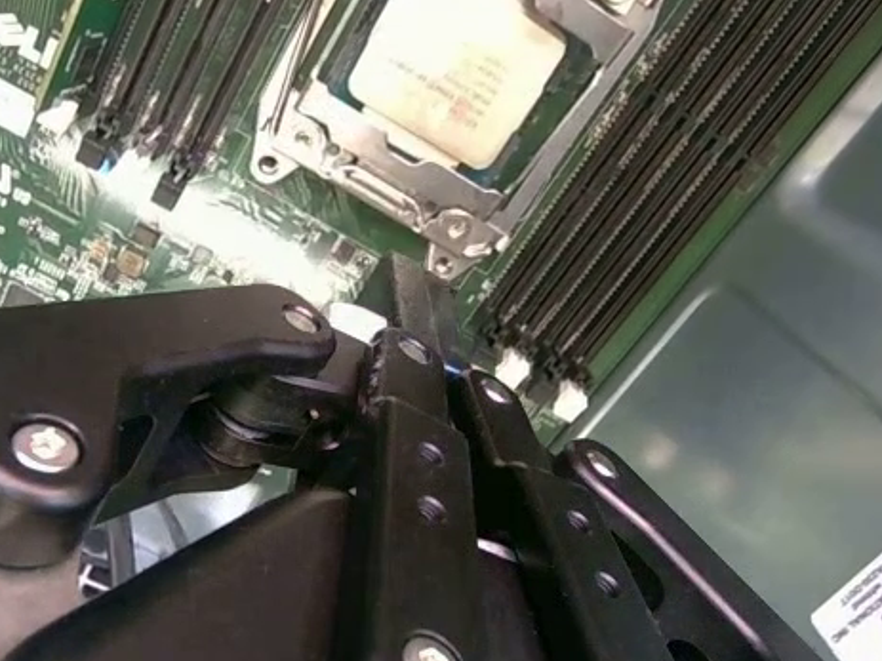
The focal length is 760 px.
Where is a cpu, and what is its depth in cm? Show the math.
Location: (454, 56)
Opposite edges: (377, 19), (529, 109)
Span in pixels = sqrt((529 - 377)^2 + (109 - 19)^2) = 177 px
Real span ≈ 4.4 cm
Depth = focal length * real span / span in pixels = 760 * 4.4 / 177 = 18.9 cm
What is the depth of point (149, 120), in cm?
19.6
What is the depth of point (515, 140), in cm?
19.9
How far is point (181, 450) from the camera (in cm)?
10.7
